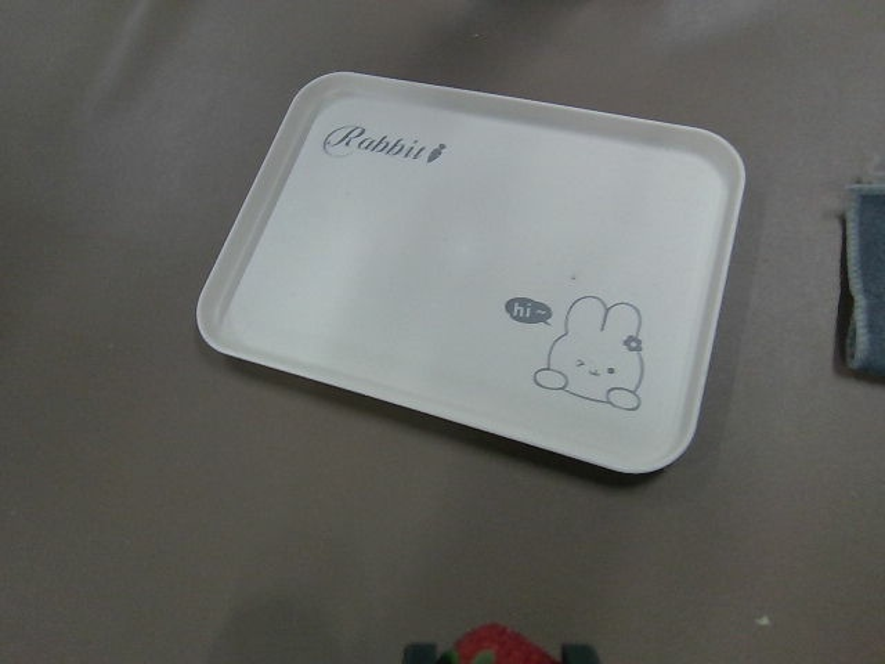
Q: Could a parallel gripper set to 70cm close around the tray located at (502, 266)? Write 1 for yes and 0 for no.
A: 1
